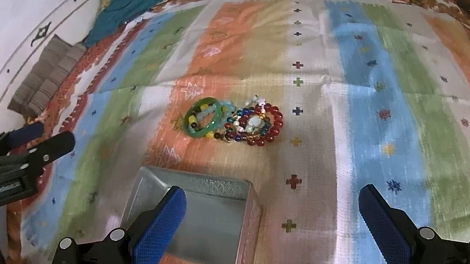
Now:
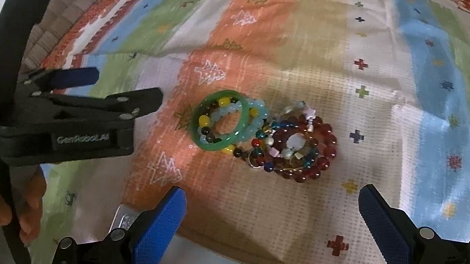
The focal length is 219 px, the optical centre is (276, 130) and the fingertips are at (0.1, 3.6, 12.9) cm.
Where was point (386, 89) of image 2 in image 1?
[316, 76]
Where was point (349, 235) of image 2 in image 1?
[301, 173]
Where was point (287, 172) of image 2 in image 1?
[250, 139]
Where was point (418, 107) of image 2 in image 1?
[344, 82]
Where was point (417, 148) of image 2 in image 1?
[347, 110]
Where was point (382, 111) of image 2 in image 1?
[315, 91]
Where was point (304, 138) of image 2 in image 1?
[259, 118]
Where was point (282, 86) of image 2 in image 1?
[241, 90]
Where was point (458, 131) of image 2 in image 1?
[384, 92]
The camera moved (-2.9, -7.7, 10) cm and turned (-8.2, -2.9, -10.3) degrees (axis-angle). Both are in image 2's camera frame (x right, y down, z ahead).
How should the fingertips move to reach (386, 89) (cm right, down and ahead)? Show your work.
Match in image 1: (316, 76)
Lens distortion: too large to triangulate
Depth by eye ≈ 24.0 cm
Right of the camera ≈ 13.4 cm
Down from the camera ≈ -4.9 cm
Offset = (right, down, depth) − fingertips = (13.4, -4.9, 24.0) − (0.1, 3.6, 12.9) = (13.3, -8.5, 11.1) cm
Would the fingertips close on that exact spot? no
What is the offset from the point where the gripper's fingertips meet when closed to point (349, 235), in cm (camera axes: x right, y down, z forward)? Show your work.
Match in image 1: (301, 173)
Lens distortion: too large to triangulate
Depth by eye ≈ 17.8 cm
Right of the camera ≈ 6.8 cm
Down from the camera ≈ 9.8 cm
Offset = (right, down, depth) − fingertips = (6.8, 9.8, 17.8) − (0.1, 3.6, 12.9) = (6.7, 6.2, 4.9) cm
Would the fingertips close on that exact spot? no
